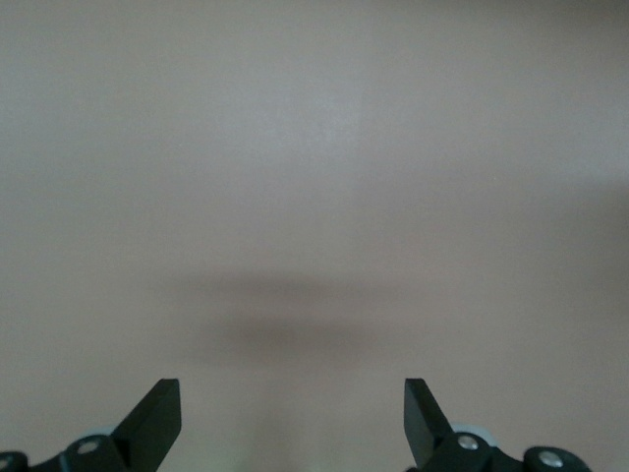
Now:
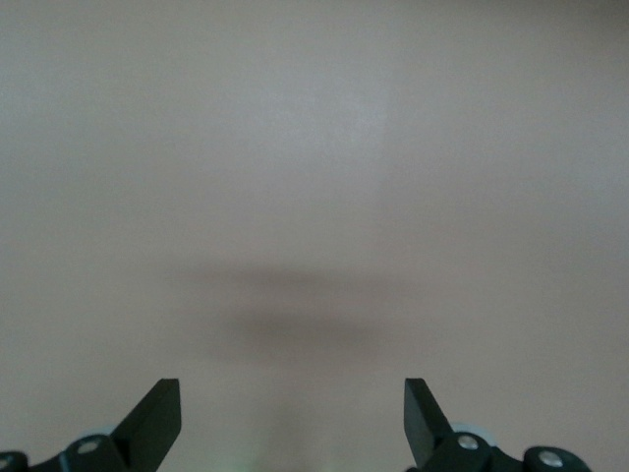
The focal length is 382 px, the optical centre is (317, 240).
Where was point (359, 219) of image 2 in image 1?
[337, 217]
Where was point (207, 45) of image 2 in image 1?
[182, 47]
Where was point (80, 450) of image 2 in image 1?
on the gripper
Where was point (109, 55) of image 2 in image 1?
[83, 58]
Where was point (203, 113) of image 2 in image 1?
[180, 114]
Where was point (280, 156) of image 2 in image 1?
[258, 156]
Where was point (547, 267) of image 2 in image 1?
[524, 260]
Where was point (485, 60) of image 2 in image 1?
[456, 58]
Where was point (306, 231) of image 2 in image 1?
[285, 230]
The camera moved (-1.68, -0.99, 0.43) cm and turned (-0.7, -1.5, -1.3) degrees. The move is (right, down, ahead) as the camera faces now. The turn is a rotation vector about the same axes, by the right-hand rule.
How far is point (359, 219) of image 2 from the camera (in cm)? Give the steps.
In image 1: (337, 217)
Lens distortion: small
Without the rotation = (337, 217) rotated by (0.7, 1.5, 1.3) degrees = (348, 213)
Shift in x = 348 − 359 = -11 px
Pixels from centre = 348 − 317 = 31 px
Depth = (focal length × move right − pixels from centre × move ahead) / shift = (382 × (-1.68) − 31 × 0.43) / (-11) = (-641.76 − 13.33) / (-11) = -655.09 / (-11) = 59.6 cm
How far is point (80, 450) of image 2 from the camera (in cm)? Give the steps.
In image 1: it moves with the camera, so can't triangulate
Depth by eye ≈ 10.2 cm
